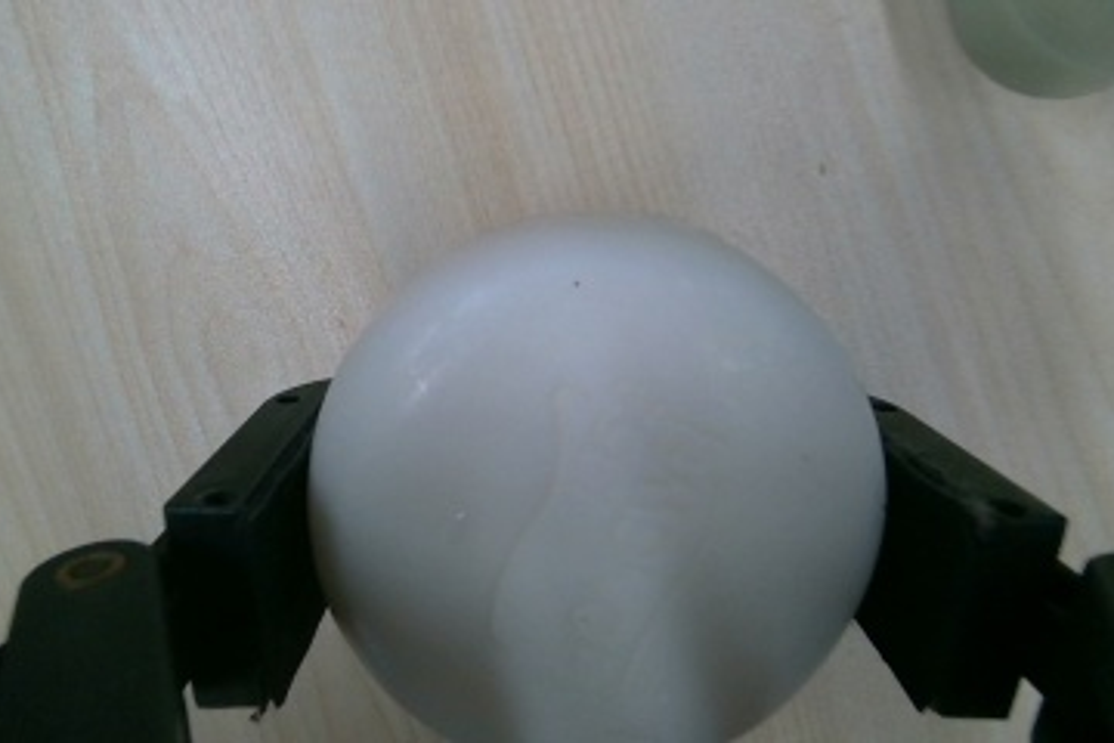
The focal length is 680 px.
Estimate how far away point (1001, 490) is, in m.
0.07
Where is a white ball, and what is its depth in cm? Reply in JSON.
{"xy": [601, 481], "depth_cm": 6.5}
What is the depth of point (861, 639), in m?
0.14
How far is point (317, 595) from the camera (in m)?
0.08
